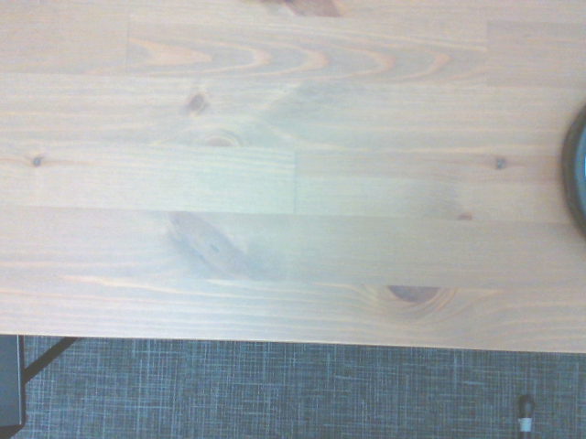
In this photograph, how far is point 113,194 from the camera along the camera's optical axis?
1.232ft

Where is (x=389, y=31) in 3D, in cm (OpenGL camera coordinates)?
(6.6, 12.9, -38.0)

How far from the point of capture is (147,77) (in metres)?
0.379

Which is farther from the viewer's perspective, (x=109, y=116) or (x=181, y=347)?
(x=181, y=347)

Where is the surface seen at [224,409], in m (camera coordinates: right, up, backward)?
(-0.141, -0.391, -1.157)

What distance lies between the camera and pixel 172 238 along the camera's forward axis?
1.226 feet

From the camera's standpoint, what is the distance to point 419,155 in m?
0.376

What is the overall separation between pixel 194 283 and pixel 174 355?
841 millimetres

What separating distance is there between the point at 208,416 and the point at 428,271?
0.906 m

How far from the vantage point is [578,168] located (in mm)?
351

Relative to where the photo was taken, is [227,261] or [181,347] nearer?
[227,261]

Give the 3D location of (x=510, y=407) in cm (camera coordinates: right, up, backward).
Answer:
(46.0, -39.5, -118.4)

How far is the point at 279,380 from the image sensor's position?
1165 mm

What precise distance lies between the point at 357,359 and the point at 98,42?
0.937m

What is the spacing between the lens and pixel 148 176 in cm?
37.6

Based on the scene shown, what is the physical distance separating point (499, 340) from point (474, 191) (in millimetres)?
100

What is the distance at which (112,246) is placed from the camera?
1.227ft

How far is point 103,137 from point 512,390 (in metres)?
1.085

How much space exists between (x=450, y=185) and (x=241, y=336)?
17.4 cm

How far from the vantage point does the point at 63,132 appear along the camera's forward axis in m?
0.378
